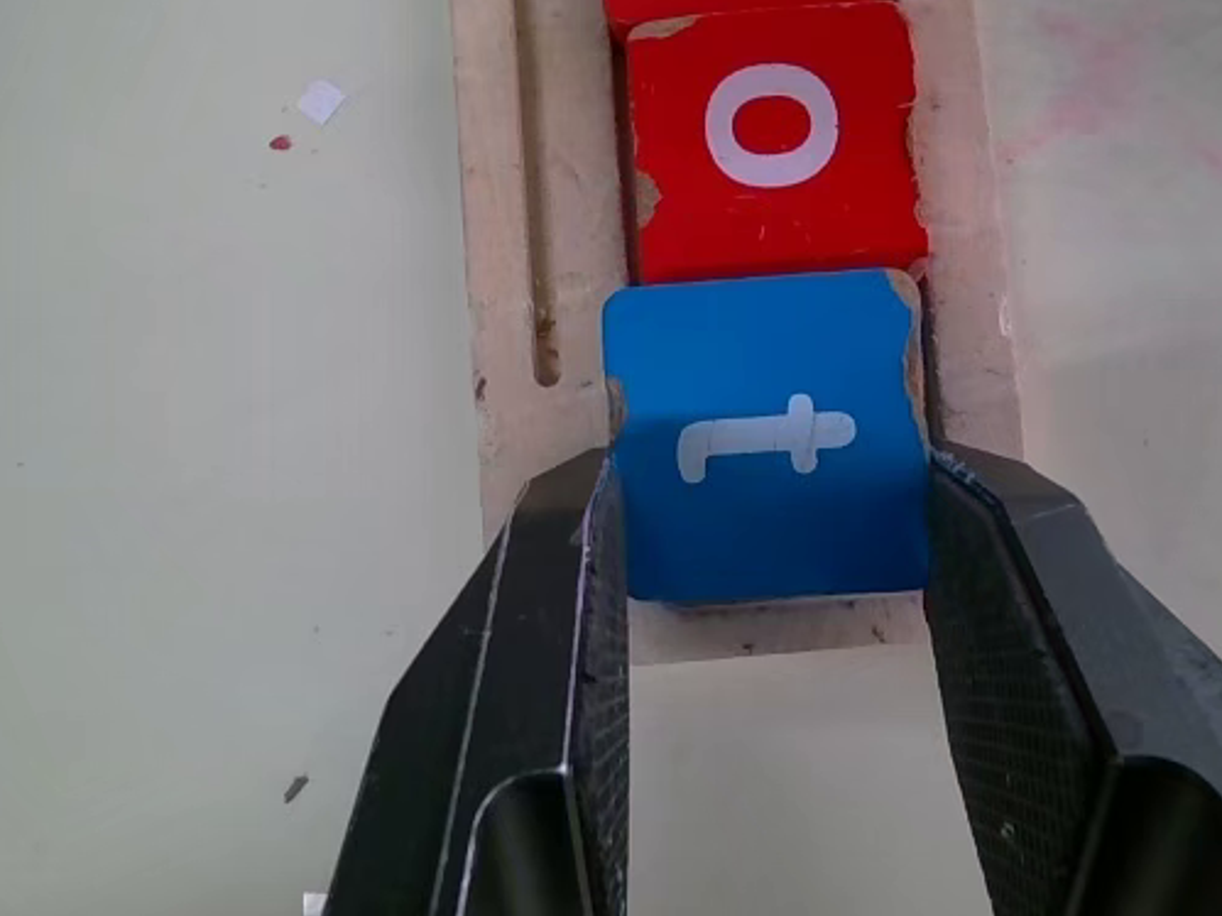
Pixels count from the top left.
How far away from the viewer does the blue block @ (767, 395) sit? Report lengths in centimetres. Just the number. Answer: 9
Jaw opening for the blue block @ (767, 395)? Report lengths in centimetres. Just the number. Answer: 3
